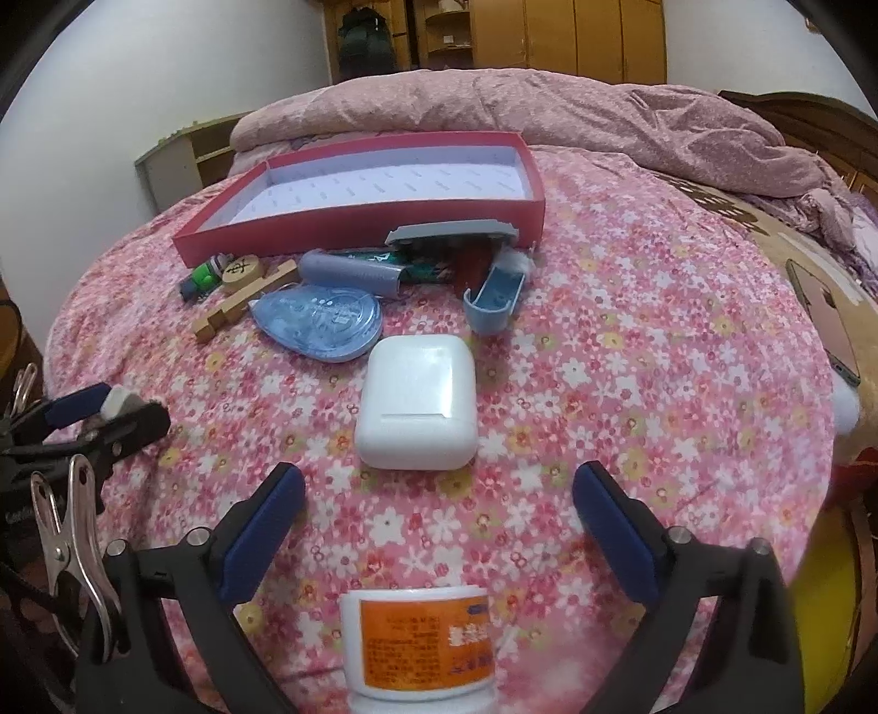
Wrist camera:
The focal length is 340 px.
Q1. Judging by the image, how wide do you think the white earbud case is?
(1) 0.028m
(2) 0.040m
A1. 2

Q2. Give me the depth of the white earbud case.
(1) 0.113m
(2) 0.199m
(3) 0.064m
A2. 1

